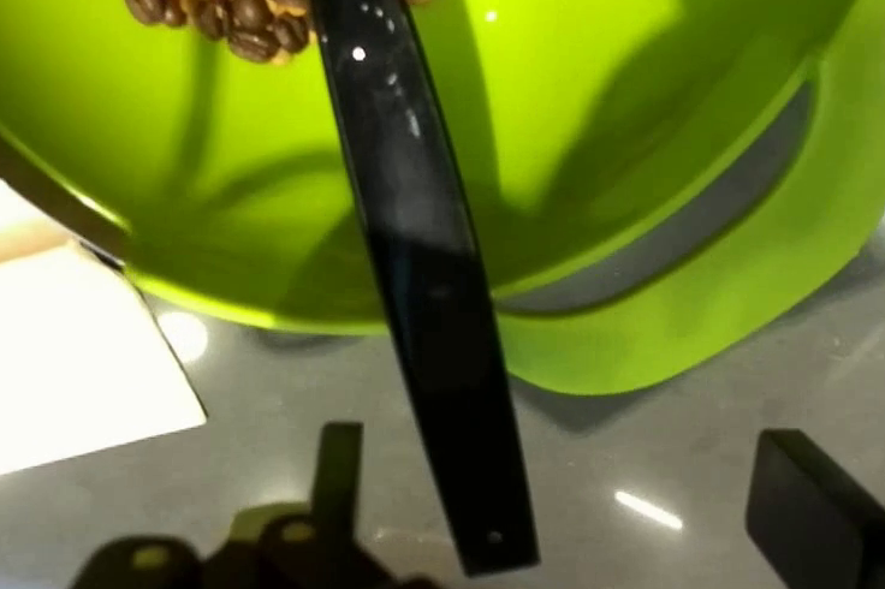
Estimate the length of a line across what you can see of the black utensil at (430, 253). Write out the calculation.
Real size ≈ 2.1 cm
Endpoints: (373, 268), (476, 242)
Apparent size = sqrt((476 - 373)^2 + (268 - 242)^2) = 106 px
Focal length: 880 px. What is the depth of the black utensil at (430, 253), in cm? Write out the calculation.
Distance = focal length * real size / apparent size = 880 * 2.1 / 106 = 17.4 cm
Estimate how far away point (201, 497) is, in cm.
33.0
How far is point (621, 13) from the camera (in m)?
0.205
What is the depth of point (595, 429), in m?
0.309
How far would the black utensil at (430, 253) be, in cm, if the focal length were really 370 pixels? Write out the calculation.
Distance = focal length * real size / apparent size = 370 * 2.1 / 106 = 7.3 cm
